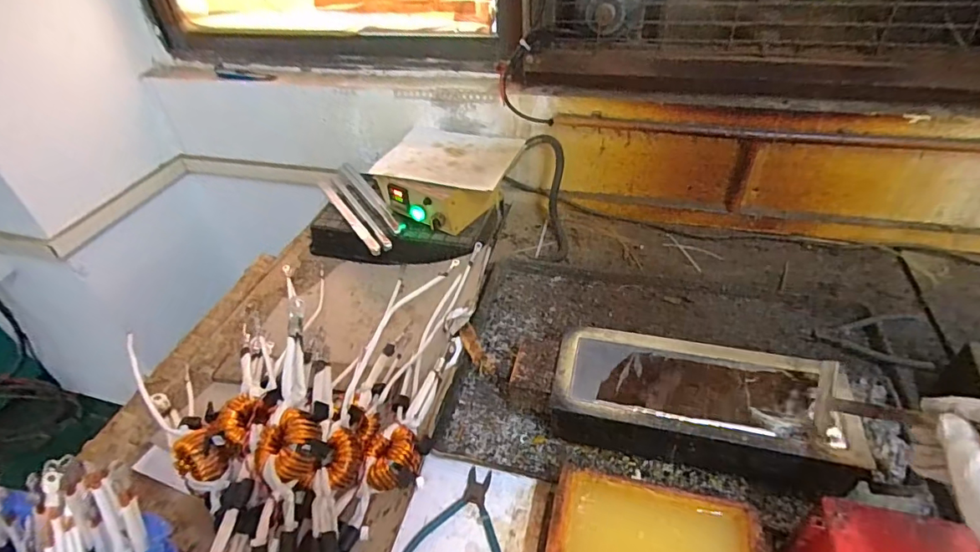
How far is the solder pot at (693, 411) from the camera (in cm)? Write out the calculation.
Endpoints: (551, 389), (866, 434)
Real span ~ 39.9 cm
Span in pixels = sqrt((866 - 551)**2 + (434 - 389)**2) = 318 px
Focal length ~ 500 px
Distance from the camera = focal length * real span / span in pixels = 500 * 39.9 / 318 = 62.7 cm
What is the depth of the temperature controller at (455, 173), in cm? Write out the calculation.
Endpoints: (367, 172), (507, 172)
Real span ~ 27.8 cm
Span in pixels = 507 - 367 = 140 px
Distance from the camera = focal length * real span / span in pixels = 500 * 27.8 / 140 = 99.3 cm
